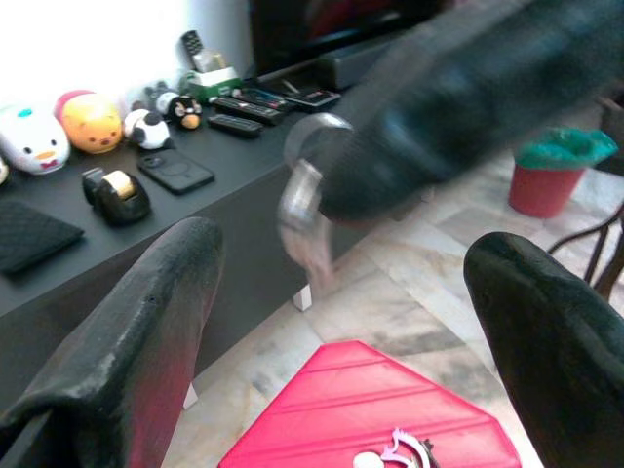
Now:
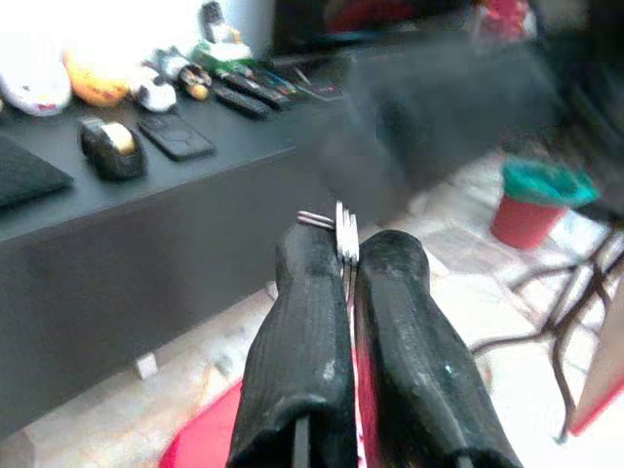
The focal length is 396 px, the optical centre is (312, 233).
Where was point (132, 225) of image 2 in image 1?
hidden
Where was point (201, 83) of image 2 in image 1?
[191, 112]
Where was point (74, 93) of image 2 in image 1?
[72, 145]
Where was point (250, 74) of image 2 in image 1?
[237, 94]
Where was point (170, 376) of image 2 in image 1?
[211, 403]
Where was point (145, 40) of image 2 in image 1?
[133, 81]
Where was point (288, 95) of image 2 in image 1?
[277, 107]
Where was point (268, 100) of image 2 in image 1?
[259, 117]
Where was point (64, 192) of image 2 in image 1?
[77, 245]
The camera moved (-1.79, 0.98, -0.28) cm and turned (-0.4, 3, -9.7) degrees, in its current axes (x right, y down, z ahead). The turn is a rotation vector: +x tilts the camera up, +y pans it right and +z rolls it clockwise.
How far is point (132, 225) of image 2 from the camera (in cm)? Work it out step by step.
Same point in image 1: hidden, so can't triangulate
Estimated depth ≈ 54.7 cm
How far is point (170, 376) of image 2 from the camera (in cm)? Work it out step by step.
Same point in image 1: (211, 403)
Lens distortion: small
With the camera's turn undone = (211, 403) rotated by (0.4, -3, 9.7) degrees = (161, 381)
Disparity in x = 161 − 170 = -9 px, too small to triangulate
Estimated depth ≈ 92.0 cm
